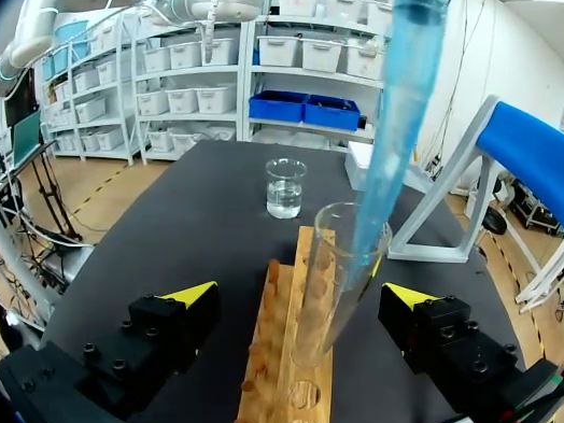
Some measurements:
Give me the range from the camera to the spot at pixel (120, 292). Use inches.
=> Approximately 9.4 inches.
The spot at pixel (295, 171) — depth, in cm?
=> About 36.1 centimeters.
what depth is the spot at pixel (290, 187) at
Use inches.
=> Depth: 13.6 inches.
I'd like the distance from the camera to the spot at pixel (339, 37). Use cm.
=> Estimated at 151.9 centimeters.
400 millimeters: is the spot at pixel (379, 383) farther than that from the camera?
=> No
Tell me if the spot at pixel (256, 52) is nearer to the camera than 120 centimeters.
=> No
